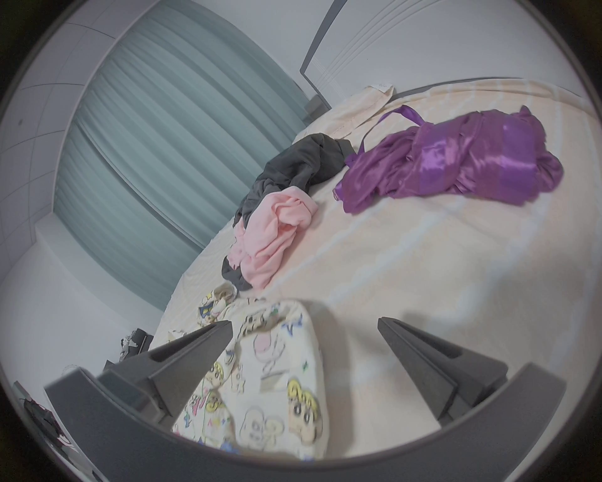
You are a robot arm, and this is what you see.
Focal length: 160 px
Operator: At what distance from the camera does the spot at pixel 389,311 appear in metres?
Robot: 0.116
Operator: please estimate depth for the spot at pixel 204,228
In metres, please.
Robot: 1.511
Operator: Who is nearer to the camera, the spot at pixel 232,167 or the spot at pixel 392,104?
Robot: spot at pixel 392,104
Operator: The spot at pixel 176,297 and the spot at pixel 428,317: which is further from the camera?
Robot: spot at pixel 176,297
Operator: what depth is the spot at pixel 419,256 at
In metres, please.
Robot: 0.123
